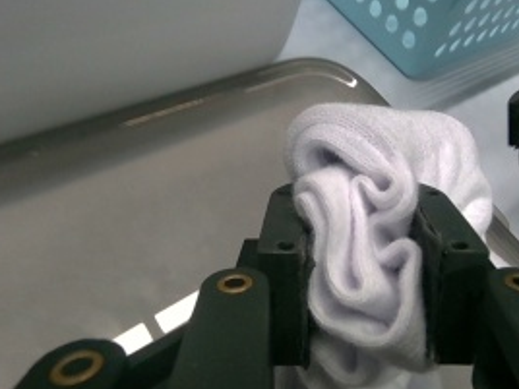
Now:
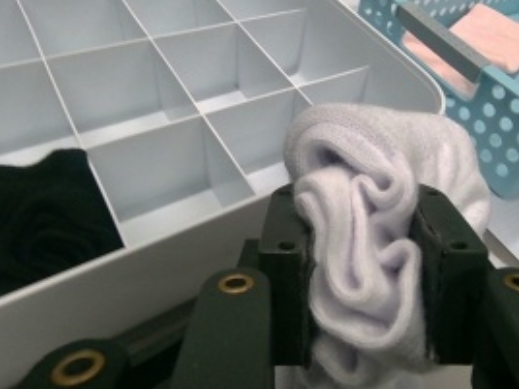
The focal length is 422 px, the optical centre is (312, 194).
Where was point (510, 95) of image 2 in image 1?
out of view
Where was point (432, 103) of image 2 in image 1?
out of view
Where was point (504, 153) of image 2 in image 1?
[411, 16]
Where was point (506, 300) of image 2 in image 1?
on the gripper
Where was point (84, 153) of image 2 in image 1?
out of view
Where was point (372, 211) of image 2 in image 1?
moved
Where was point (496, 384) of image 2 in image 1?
on the gripper
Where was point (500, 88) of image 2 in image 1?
out of view
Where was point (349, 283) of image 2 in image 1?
moved
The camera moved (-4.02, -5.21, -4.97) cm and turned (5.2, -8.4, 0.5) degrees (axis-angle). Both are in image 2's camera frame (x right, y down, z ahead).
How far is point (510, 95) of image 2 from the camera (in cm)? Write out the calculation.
Match in image 1: out of view, so can't triangulate
Estimated depth: about 26.0 cm
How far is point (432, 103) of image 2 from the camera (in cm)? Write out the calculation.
Match in image 1: out of view, so can't triangulate
Estimated depth: about 24.3 cm
